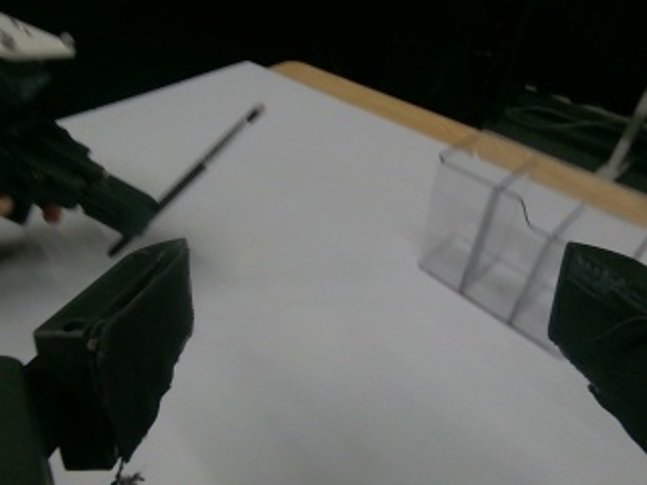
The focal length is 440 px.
> I want to know how far the spot at (461, 219) is from the spot at (514, 362). [centimetres] Format: JSON
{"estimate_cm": 10.3}
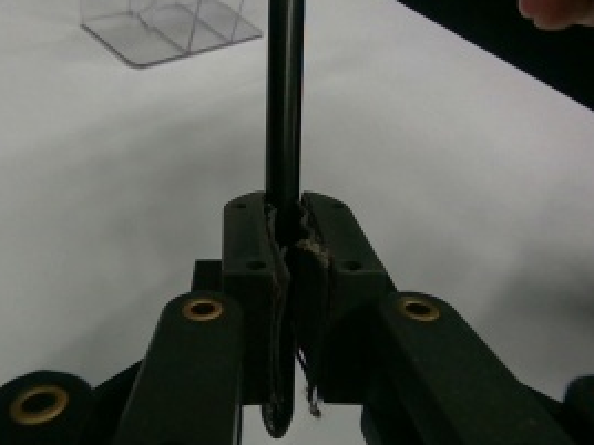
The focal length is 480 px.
> I want to know how far the spot at (320, 12) is from the black shaft at (282, 87). [centimetres] Format: JSON
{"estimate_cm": 36.5}
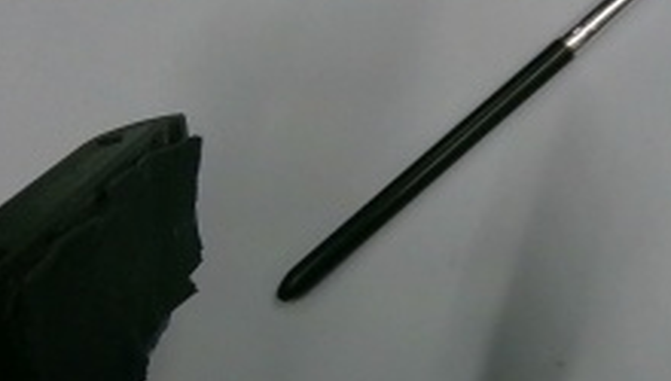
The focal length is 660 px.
> I want to know how far the spot at (141, 230) is from the spot at (440, 199). [centimetres] Format: JSON
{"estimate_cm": 10.8}
